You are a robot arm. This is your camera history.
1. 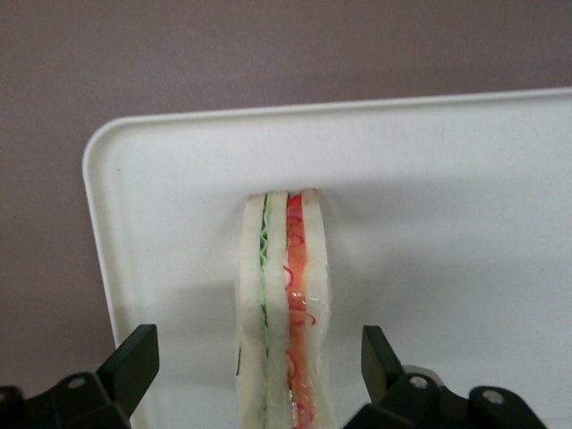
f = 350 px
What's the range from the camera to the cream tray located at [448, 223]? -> Around 23.9 centimeters.
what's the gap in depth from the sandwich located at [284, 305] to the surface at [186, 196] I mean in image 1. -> 6.0 centimeters, approximately.
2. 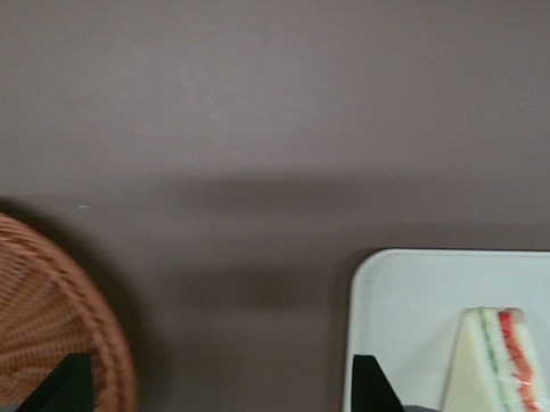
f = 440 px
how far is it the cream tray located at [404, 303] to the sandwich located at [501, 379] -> I get 8.9 centimeters.
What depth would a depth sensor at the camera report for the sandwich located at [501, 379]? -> Around 33.7 centimeters.
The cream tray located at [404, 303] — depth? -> About 37.4 centimeters from the camera.
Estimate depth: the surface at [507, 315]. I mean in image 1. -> It's roughly 25.5 centimeters from the lens.
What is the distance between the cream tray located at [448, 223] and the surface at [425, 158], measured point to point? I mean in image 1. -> About 4.9 centimeters, straight-line.
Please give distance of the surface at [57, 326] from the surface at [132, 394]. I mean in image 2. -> Approximately 8.8 centimeters.
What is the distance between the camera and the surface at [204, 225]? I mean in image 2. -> Estimated at 35.7 centimeters.
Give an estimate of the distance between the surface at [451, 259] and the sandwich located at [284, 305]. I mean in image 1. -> Best guess: 14.0 centimeters.
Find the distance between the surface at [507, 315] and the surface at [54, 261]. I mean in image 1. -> About 33.0 centimeters apart.
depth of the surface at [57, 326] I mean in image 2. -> The camera is 34.9 centimeters from the surface at [57, 326].
